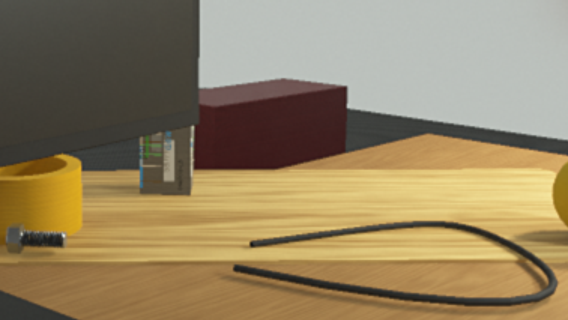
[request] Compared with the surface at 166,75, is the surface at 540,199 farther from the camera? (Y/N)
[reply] Y.
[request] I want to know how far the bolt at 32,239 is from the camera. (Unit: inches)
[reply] 23.7
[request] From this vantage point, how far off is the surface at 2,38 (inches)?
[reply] 18.3
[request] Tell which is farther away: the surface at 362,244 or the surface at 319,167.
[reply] surface at 319,167
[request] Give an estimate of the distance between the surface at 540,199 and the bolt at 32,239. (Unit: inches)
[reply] 17.4
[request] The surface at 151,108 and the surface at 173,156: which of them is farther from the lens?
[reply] surface at 173,156
